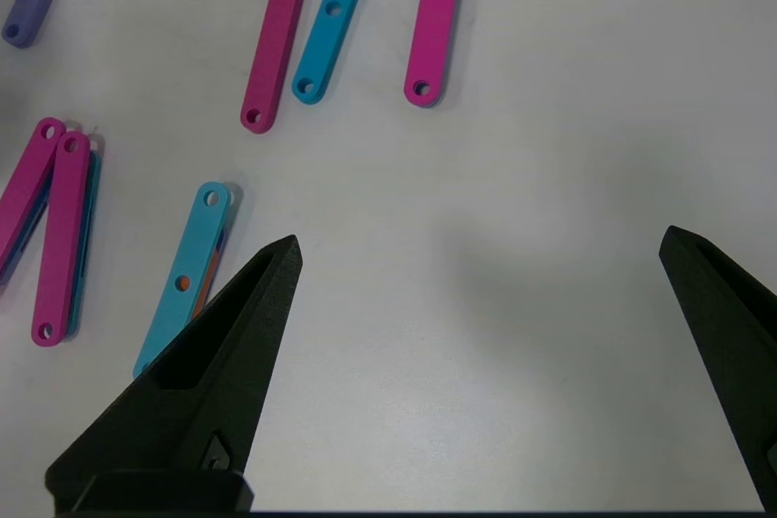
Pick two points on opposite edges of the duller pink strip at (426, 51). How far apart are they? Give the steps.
True size ≈ 2.1 cm
Edges: (411, 49), (447, 55)
Size in the image = sqrt((447 - 411)^2 + (55 - 49)^2) = 36 px
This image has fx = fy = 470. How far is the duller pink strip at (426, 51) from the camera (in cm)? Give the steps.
Distance = focal length * true size / size in the image = 470 * 2.1 / 36 = 27.4 cm
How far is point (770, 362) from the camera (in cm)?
8.0
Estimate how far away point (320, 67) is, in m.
0.269
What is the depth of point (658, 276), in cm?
23.4
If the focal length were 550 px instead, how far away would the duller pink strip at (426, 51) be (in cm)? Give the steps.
Distance = focal length * true size / size in the image = 550 * 2.1 / 36 = 32.1 cm
